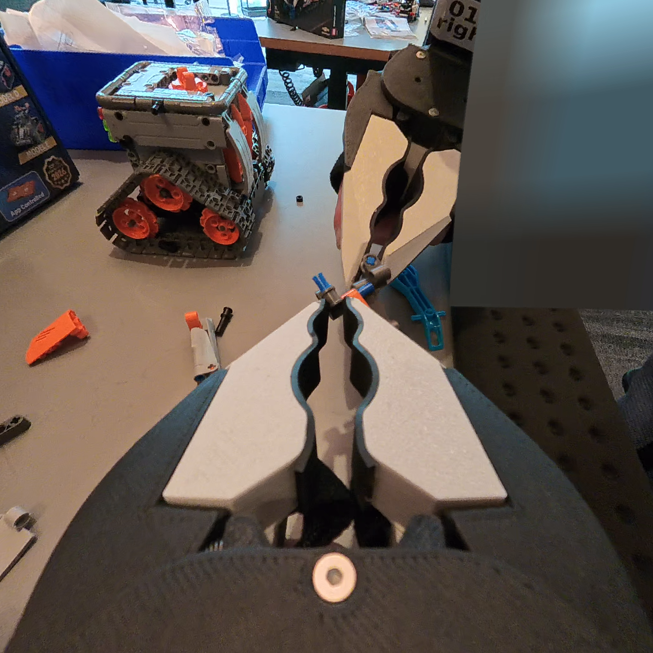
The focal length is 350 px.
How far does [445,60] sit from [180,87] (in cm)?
20.0

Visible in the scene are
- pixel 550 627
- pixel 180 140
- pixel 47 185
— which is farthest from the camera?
pixel 47 185

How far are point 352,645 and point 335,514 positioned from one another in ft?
0.48

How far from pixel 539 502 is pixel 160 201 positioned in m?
0.33

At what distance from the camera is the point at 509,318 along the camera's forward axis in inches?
10.01

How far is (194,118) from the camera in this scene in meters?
0.26

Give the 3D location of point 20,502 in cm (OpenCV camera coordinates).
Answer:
(-16.3, 9.4, 18.6)

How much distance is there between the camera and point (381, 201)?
180 millimetres

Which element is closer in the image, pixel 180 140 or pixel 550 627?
pixel 550 627

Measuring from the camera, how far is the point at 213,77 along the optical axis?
29.9 cm

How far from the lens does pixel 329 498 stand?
0.18 meters

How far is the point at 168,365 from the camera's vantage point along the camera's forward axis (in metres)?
0.25

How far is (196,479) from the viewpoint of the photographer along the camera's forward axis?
0.218 feet

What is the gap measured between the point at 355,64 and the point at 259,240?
144.9cm

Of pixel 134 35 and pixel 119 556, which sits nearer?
pixel 119 556

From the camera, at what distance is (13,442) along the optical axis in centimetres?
20.8

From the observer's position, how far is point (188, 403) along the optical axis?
0.08 meters

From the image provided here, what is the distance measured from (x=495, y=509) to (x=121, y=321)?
0.29 meters

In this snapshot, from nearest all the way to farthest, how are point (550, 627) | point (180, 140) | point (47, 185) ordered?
1. point (550, 627)
2. point (180, 140)
3. point (47, 185)

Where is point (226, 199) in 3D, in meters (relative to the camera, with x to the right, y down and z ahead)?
(-0.084, -0.107, 0.301)

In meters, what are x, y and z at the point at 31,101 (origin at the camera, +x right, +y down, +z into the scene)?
(-0.275, -0.209, 0.340)

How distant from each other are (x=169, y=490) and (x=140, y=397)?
0.621 feet

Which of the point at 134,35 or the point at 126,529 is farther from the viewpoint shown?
the point at 134,35
